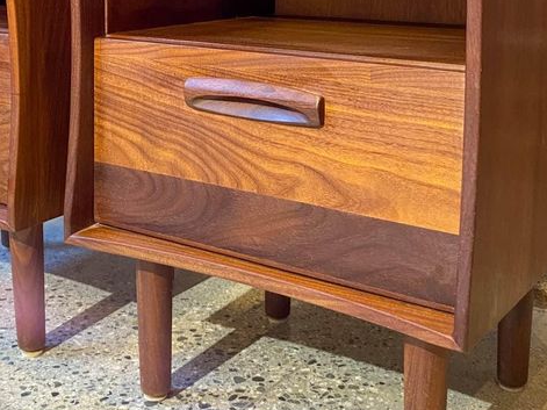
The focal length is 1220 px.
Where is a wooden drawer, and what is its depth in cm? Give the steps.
Location: (287, 164)
Edge pixels: (99, 105), (458, 195)
Apparent size = √((458 − 99)² + (195 − 105)²) = 370 px
Real size ≈ 31.0 cm
Distance from the camera = focal length × real size ÷ apparent size = 1220 × 31.0 ÷ 370 = 102.2 cm
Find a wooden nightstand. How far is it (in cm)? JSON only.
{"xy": [338, 67], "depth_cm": 99.2}
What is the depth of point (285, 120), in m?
1.02
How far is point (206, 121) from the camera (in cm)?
106.7
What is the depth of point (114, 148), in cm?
112.7
